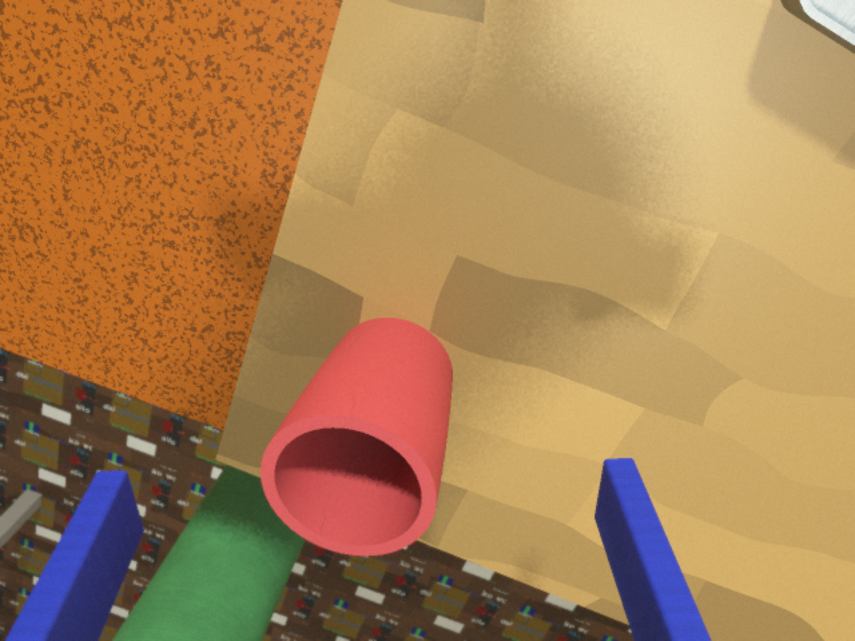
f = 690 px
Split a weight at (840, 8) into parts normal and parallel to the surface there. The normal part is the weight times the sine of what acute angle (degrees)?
90°.
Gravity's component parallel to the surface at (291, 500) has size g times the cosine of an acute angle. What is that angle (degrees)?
1°.
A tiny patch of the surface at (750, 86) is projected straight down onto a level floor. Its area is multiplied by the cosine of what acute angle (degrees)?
0°.
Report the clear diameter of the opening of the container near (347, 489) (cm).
3.7 cm.
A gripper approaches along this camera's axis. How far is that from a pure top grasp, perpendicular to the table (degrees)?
29°.
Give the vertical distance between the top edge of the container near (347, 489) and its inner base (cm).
5.2 cm.
